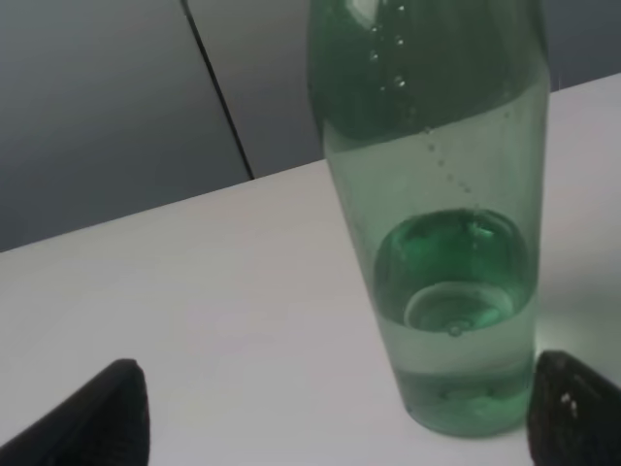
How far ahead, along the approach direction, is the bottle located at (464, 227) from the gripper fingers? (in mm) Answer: Roughly 53 millimetres ahead of the tips.
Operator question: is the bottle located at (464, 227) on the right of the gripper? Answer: yes
